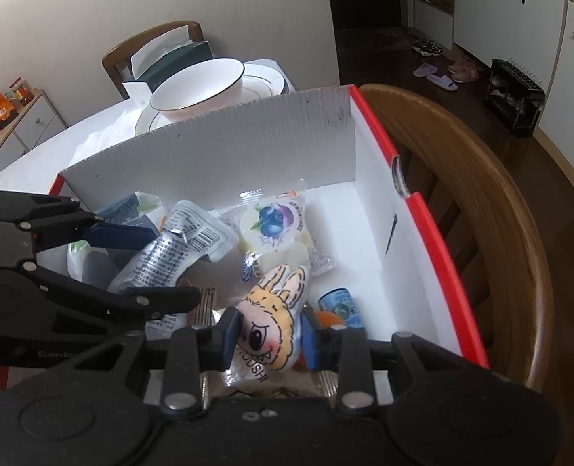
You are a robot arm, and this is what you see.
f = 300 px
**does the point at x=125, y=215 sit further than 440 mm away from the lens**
No.

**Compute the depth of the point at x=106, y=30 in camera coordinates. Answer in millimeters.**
About 835 mm from the camera.

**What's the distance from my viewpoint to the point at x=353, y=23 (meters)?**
I'd estimate 2.272 m.

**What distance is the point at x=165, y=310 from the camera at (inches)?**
Estimated at 6.3 in.

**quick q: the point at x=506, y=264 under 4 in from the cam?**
No.

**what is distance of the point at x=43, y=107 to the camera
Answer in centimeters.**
Roughly 93.3 cm.

